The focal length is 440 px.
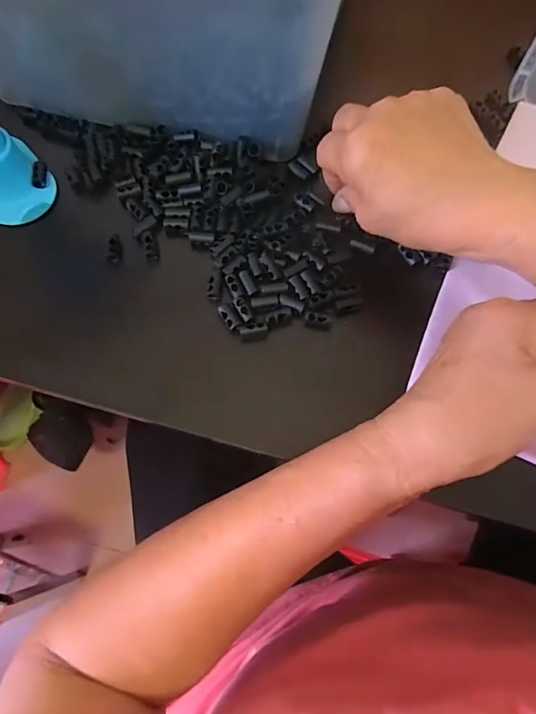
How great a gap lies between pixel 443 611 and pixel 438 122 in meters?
0.320

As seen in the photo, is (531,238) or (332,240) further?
(332,240)

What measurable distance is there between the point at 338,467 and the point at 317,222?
0.583 ft

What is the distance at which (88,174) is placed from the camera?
12.70 inches

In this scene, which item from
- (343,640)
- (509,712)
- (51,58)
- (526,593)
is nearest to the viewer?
(509,712)

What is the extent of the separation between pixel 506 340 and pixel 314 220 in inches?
6.35

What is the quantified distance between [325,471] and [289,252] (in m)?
0.155

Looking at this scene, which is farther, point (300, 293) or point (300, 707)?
point (300, 293)

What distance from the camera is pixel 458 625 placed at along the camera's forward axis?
0.958 feet

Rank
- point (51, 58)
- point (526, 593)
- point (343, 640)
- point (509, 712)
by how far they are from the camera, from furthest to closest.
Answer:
1. point (526, 593)
2. point (51, 58)
3. point (343, 640)
4. point (509, 712)

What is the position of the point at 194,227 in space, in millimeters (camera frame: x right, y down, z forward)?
(-52, -92, 309)

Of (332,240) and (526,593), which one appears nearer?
(332,240)

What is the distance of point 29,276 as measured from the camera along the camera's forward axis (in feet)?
1.330

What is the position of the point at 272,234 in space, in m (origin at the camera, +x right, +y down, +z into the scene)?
(0.003, -0.084, 0.297)

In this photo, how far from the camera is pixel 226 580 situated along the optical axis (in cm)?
21.7

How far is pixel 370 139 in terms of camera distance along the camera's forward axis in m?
0.228

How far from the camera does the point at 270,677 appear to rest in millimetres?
240

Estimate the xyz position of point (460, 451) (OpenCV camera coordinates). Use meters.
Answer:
(0.088, 0.043, 0.199)

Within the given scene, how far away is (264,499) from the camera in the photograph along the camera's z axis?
0.738 feet

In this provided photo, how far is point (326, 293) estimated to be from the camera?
0.290m

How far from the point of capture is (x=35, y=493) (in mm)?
939

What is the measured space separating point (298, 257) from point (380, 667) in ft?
0.827

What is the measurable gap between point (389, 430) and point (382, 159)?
0.139 m
